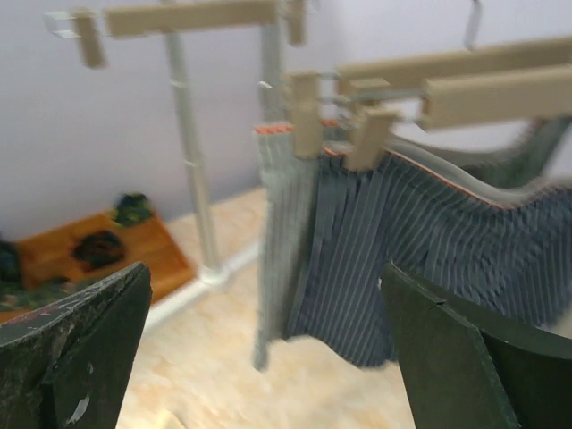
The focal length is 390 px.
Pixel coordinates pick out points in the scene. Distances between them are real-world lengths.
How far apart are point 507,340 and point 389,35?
2.054 feet

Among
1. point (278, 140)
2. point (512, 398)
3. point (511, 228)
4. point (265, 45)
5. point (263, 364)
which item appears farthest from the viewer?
point (265, 45)

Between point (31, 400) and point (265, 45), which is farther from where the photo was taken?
point (265, 45)

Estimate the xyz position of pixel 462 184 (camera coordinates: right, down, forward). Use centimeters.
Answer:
(11.4, -1.9, 25.1)

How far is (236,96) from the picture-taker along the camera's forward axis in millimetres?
854

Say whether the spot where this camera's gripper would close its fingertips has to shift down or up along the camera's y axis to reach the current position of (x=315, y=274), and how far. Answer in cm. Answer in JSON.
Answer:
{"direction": "down", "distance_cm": 2.7}

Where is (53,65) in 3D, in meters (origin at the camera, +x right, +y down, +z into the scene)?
(-0.384, -0.245, 0.625)

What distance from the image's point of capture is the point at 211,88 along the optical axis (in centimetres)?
80.8

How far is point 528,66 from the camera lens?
0.284 m

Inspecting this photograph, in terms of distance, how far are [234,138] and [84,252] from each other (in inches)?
16.15

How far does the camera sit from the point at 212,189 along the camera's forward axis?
94.9cm

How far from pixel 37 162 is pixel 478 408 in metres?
0.790

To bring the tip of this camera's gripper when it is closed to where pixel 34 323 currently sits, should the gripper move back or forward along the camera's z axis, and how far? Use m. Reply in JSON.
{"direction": "back", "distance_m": 0.064}

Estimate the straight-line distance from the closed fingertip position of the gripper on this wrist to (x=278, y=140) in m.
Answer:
0.126

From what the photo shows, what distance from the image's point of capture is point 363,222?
0.280 m

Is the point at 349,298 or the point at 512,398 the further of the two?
the point at 349,298

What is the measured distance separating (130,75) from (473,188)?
2.143 feet

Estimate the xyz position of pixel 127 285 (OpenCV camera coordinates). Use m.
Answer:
(-0.050, 0.023, 0.121)

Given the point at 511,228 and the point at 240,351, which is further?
the point at 240,351

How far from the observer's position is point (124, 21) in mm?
390

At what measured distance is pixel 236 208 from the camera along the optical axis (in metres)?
0.896

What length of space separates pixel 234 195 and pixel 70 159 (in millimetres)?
396

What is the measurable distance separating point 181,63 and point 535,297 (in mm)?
454

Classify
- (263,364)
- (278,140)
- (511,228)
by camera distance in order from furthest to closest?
(263,364), (511,228), (278,140)

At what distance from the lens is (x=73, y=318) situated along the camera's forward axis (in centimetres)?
8.9

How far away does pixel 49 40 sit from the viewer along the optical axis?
60.5 cm

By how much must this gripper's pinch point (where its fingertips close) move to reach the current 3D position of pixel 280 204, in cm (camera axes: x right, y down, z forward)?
(0.2, -2.9, 12.6)
